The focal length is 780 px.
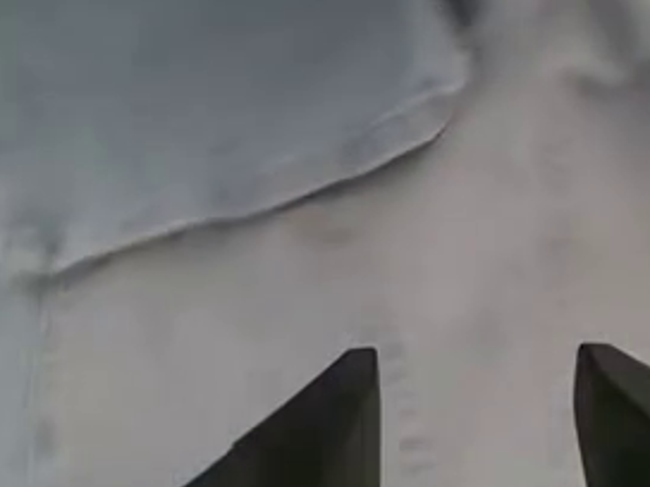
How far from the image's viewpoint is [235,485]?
68 mm

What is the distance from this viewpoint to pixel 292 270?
1.012ft

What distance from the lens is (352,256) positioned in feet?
1.01

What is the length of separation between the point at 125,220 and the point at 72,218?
2.1 cm

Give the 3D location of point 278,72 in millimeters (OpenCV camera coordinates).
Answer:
(-17, -67, 308)

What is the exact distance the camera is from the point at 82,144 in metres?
0.32

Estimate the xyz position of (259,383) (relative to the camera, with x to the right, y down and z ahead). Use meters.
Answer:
(-0.023, 0.051, 0.284)

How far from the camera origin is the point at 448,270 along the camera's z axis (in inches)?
11.91

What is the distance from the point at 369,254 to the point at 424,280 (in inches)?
0.96

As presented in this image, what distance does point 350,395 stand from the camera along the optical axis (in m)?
0.09

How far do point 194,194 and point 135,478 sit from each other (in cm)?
11.0

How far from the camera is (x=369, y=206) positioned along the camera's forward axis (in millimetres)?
312

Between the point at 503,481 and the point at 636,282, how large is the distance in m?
0.10

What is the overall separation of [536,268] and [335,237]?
81 mm

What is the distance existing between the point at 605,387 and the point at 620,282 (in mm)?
226

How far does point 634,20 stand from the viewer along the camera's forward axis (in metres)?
0.29

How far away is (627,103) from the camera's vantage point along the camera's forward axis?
1.028 feet

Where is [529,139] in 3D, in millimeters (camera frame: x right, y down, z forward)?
(85, -43, 314)
